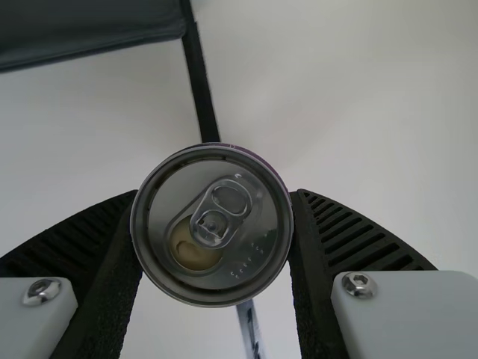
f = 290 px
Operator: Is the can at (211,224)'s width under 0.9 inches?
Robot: No
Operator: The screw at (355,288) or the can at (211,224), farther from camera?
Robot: The can
